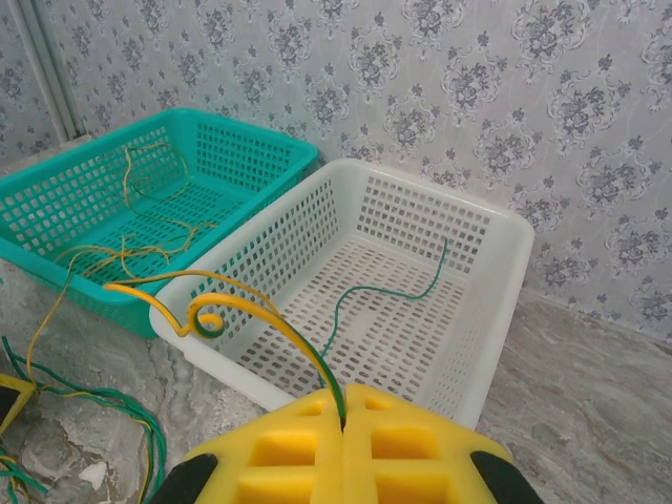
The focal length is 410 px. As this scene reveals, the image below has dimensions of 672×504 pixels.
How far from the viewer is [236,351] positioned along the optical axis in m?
0.419

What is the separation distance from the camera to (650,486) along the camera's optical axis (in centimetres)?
35.5

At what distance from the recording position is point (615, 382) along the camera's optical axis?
43.5 centimetres

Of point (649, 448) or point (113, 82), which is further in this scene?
point (113, 82)

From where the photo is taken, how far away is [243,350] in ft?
1.382

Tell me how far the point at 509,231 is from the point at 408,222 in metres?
0.126

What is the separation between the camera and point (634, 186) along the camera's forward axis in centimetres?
43.0

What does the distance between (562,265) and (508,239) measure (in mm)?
100

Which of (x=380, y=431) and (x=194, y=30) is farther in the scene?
(x=194, y=30)

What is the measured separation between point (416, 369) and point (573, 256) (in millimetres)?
253

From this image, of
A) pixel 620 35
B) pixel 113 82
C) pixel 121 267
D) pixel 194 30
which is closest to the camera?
pixel 620 35

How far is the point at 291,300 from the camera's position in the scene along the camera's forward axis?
18.81 inches

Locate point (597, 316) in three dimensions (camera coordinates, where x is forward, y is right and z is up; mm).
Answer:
(522, 335, -82)

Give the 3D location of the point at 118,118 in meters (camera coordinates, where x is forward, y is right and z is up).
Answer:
(0.741, -0.399, 0.245)

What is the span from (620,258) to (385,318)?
28.5cm

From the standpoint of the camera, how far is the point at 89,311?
451 millimetres

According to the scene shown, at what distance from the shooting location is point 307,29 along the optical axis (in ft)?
1.626

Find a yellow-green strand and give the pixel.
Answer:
(226, 299)
